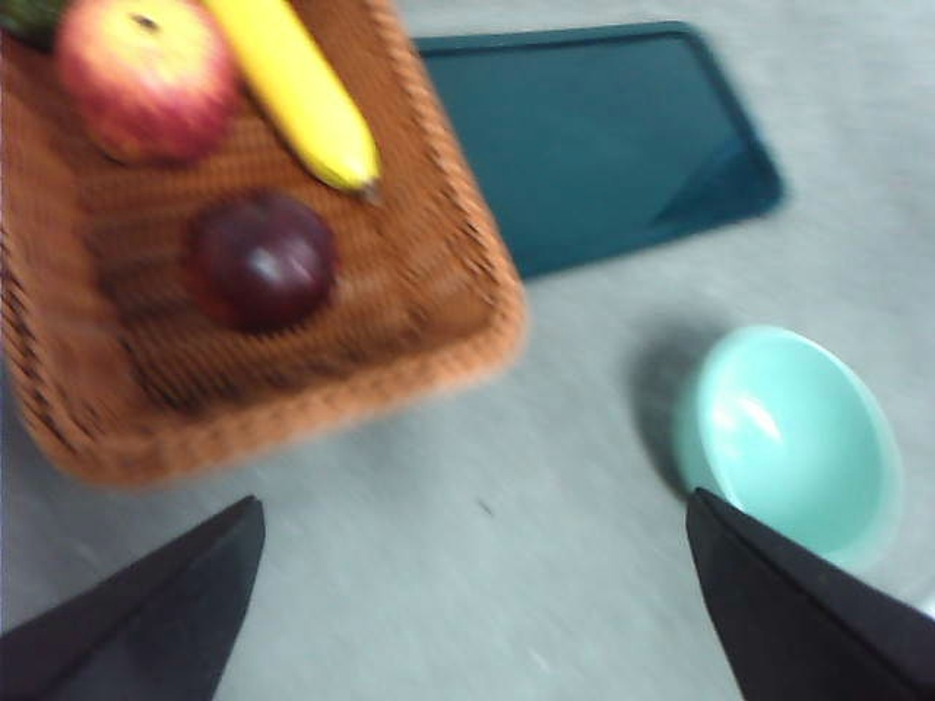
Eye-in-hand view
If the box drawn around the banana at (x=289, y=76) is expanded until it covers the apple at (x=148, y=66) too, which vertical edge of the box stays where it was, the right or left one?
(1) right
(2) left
1
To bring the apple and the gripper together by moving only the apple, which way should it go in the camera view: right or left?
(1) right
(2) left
1
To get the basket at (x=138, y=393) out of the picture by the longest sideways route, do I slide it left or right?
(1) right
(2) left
1
